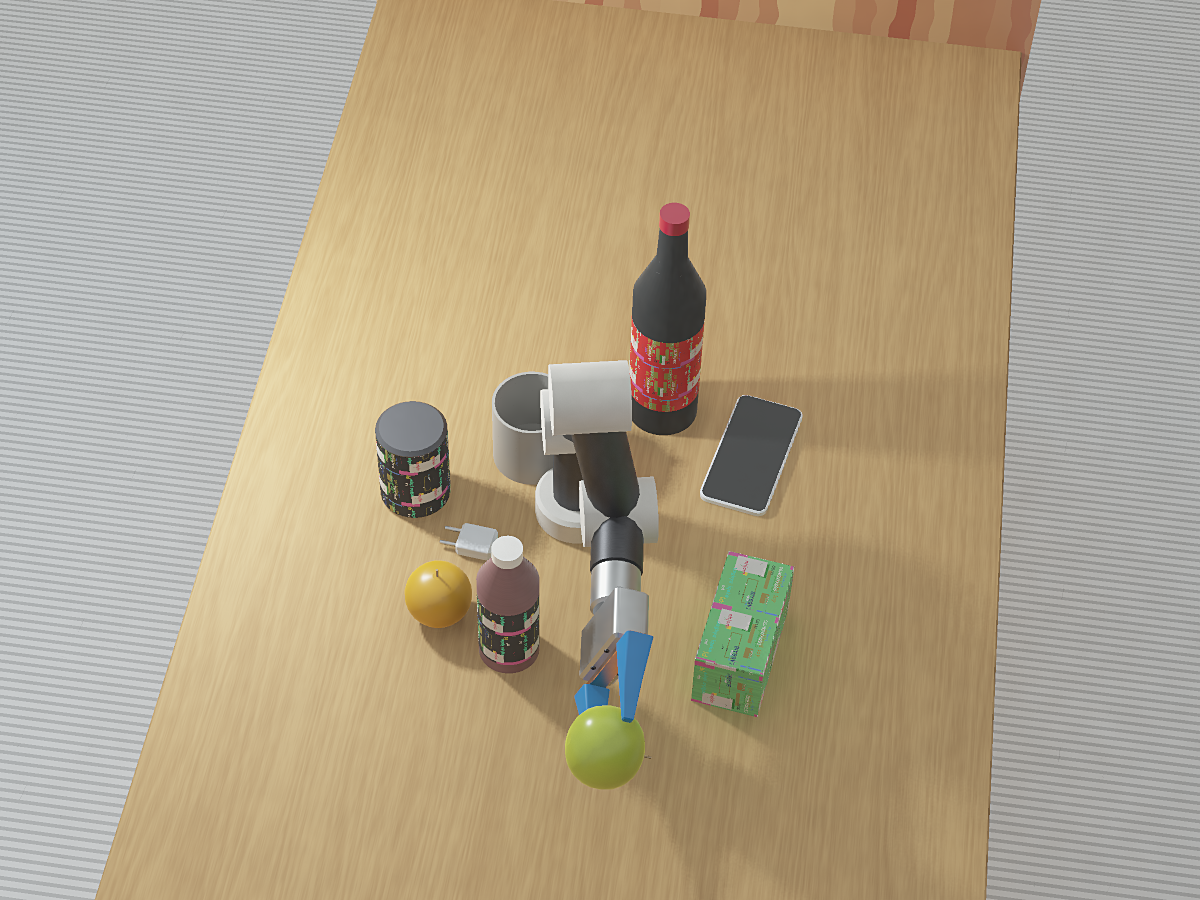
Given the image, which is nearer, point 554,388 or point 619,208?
point 554,388

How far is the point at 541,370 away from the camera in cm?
254.1

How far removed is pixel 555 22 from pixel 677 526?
31.85 inches

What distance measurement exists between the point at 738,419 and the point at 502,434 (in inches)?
10.64

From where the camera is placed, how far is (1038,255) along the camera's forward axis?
3624 mm

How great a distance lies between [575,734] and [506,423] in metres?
0.422

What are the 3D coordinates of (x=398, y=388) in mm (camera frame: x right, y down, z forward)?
(-221, -67, 2520)

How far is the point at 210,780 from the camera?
2205 mm

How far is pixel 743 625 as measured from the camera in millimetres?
2239

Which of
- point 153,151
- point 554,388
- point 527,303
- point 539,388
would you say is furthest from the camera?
point 153,151

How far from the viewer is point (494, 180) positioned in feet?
8.947

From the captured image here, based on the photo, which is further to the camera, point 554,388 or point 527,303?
point 527,303

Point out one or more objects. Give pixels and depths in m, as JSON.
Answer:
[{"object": "phone", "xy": [751, 455], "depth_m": 2.460}, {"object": "bottle", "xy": [667, 332], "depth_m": 2.356}]

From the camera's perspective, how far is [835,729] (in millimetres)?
2255

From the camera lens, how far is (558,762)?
2.225 m

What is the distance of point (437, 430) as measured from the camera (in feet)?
7.683

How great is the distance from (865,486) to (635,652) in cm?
45.8

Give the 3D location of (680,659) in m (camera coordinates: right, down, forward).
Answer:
(0.081, 0.210, 2.303)
